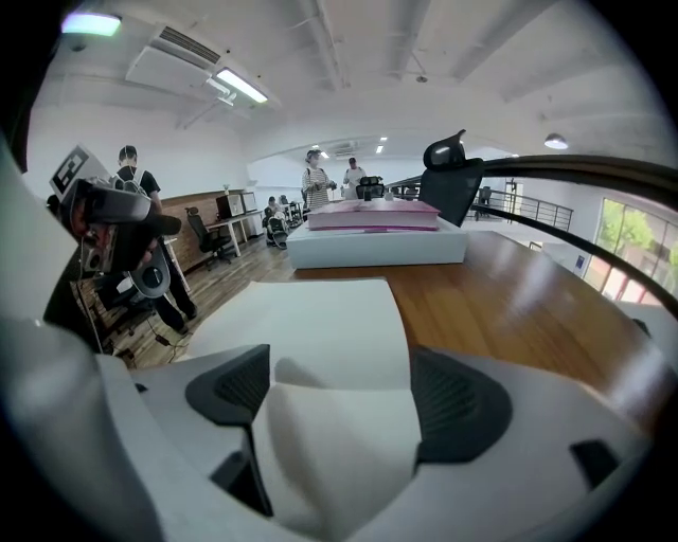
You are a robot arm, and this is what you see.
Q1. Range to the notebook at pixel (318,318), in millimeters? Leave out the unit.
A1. 159

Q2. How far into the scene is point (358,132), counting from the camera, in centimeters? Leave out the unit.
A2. 287.2

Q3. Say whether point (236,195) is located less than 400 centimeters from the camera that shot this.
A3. yes

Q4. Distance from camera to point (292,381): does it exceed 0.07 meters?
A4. yes

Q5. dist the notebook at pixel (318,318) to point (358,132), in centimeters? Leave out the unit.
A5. 408.3

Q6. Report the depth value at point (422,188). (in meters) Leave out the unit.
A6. 0.866

